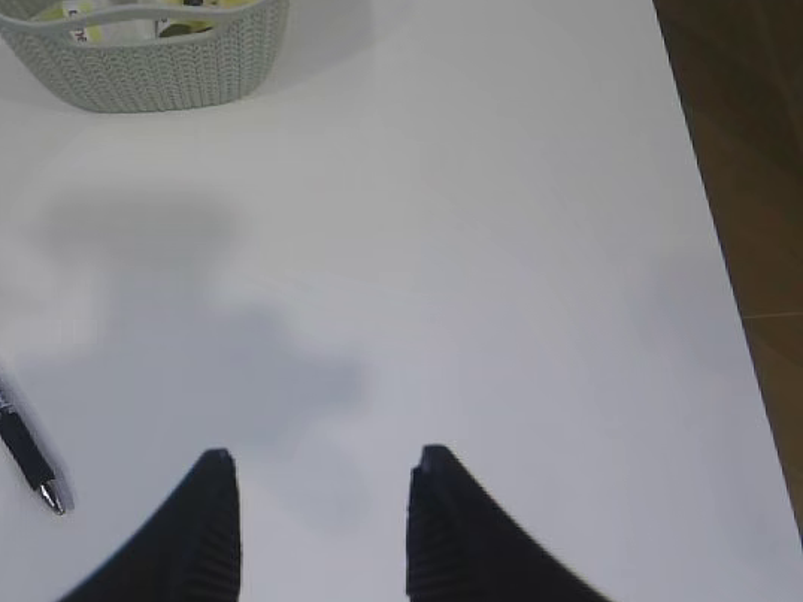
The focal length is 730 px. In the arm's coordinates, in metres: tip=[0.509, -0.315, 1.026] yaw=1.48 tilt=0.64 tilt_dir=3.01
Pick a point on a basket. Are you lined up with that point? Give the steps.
Basket: at (217, 66)
Spot straight below the gripper: (298, 472)
Error right in the image ≈ -0.039 m
Error up in the image ≈ 0.200 m
Image right, in the arm's axes = (cos(yaw), sin(yaw)) = (cos(1.48), sin(1.48)) = (0.091, 0.996)
Image up, in the arm's axes = (-sin(yaw), cos(yaw)) = (-0.996, 0.091)
Move = error right · image right + error up · image up = -0.039 · (0.091, 0.996) + 0.200 · (-0.996, 0.091) = (-0.203, -0.021) m
Goal = tip + move = (0.509, -0.315) + (-0.203, -0.021) = (0.306, -0.336) m
Length of the move = √((-0.203)² + (-0.021)²) = 0.204 m
Lined up (within 0.02 m)? 0.204 ≥ 0.02, so no
